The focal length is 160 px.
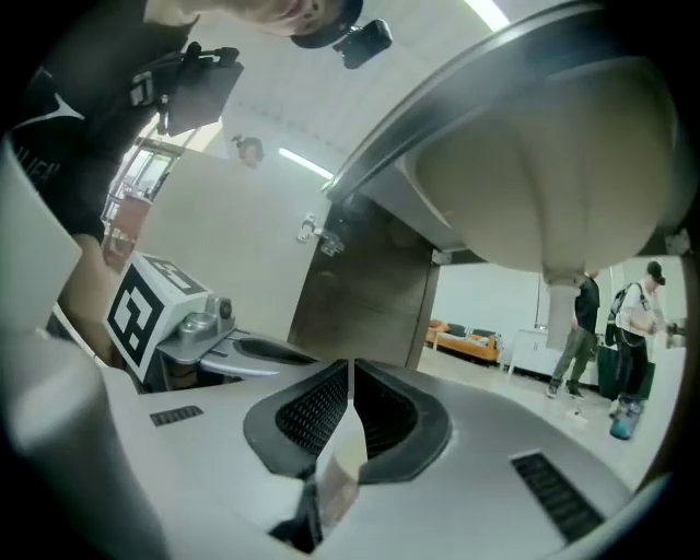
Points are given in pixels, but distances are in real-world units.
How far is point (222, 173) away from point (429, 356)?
3.032 m

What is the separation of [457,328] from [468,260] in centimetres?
372.6

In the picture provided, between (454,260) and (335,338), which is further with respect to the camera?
(454,260)

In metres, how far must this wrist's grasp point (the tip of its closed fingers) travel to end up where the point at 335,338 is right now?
0.276

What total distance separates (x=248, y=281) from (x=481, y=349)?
3418 mm

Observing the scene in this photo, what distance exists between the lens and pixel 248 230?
0.265 m

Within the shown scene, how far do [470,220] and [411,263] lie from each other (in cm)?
26.9

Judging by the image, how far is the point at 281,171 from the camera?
0.942ft

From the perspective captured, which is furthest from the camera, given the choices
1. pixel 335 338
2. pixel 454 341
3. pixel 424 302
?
pixel 454 341

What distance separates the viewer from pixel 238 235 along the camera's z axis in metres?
0.258

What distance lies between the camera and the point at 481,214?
7.84 inches

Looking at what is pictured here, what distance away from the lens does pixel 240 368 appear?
90 millimetres

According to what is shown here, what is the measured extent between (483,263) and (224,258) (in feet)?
2.123

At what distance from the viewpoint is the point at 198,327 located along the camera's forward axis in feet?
0.314

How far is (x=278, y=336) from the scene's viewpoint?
0.291 meters

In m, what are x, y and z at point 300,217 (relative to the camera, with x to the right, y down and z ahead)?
(-0.099, -0.125, 0.309)

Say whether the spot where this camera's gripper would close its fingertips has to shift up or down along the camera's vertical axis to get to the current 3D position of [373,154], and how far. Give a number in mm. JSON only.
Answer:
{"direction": "up", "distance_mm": 237}

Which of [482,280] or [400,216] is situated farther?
[482,280]

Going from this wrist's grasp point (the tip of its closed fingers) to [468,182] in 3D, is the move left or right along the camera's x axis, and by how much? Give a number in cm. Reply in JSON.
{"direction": "right", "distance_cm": 17.2}

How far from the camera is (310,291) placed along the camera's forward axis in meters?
0.339

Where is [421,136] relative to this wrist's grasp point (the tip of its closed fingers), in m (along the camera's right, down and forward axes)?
(0.087, -0.215, 0.036)

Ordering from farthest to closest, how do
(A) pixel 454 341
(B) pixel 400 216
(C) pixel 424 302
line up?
1. (A) pixel 454 341
2. (C) pixel 424 302
3. (B) pixel 400 216

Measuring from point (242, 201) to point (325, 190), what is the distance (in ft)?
0.561

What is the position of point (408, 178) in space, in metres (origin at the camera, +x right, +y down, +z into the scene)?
(0.123, -0.213, 0.306)

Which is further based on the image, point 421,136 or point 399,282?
point 399,282

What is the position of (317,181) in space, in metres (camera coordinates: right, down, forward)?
(-0.070, -0.214, 0.324)

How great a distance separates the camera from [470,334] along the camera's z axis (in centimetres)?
301.3
